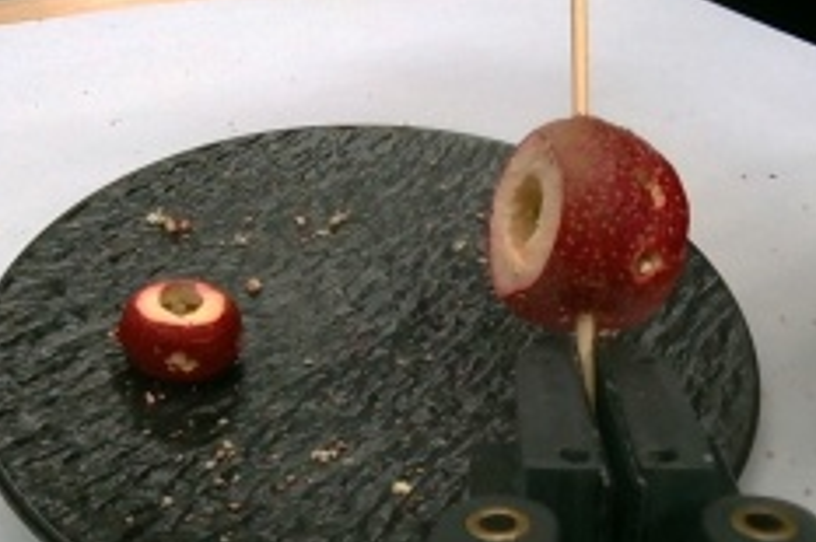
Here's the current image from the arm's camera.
Does the small round red fruit at (180, 316) measure under 50 millimetres across?
a) Yes b) No
a)
To drag the small round red fruit at (180, 316) across to the plate at (243, 494), does it go up or down in the image?
a) up b) down
b)
Which way must the small round red fruit at (180, 316) move to be centred horizontally in the photo, right or left?
a) right b) left
a)
